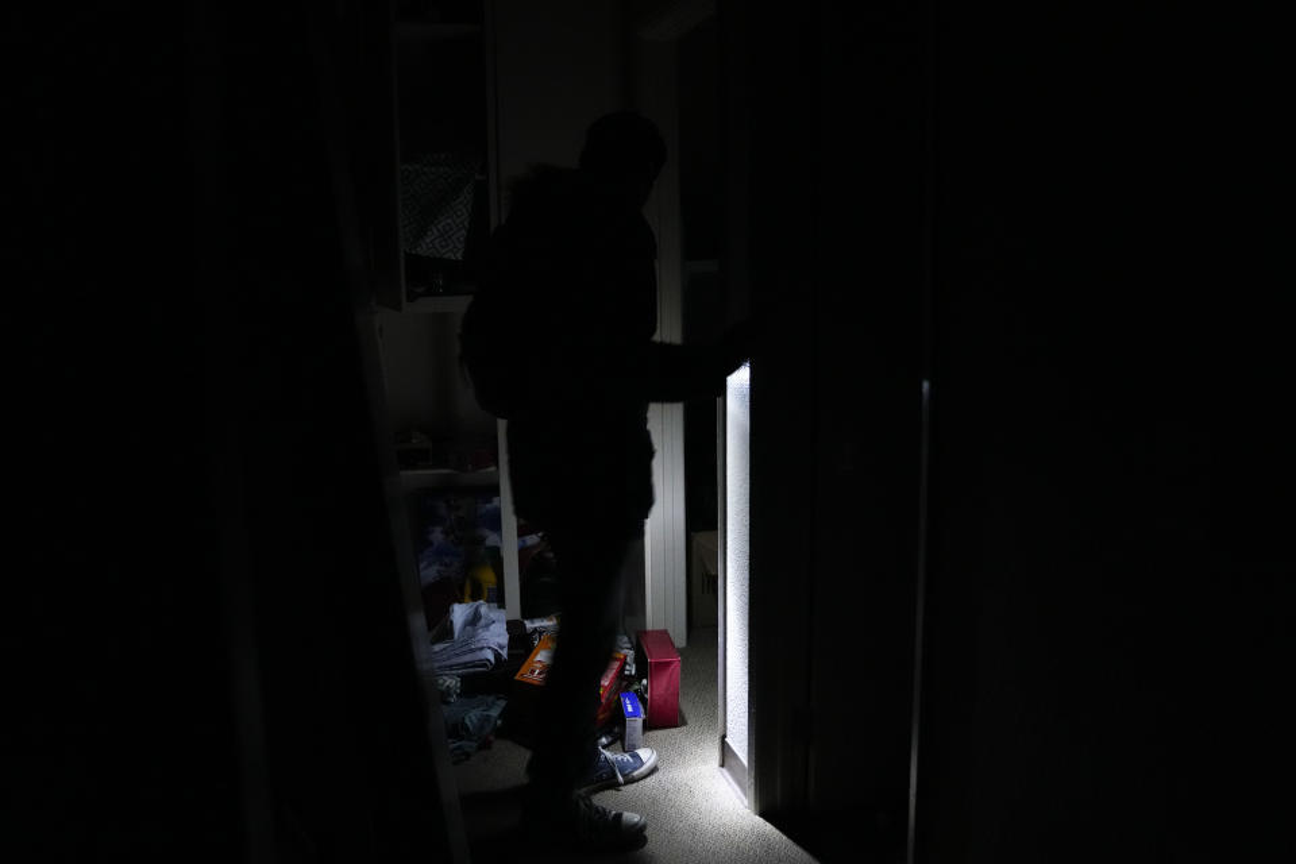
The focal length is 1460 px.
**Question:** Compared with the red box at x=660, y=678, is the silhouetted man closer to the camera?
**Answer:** Yep

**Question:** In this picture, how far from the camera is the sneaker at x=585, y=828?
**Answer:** 3.42 m

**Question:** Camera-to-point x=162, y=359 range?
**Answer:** 1.87 m

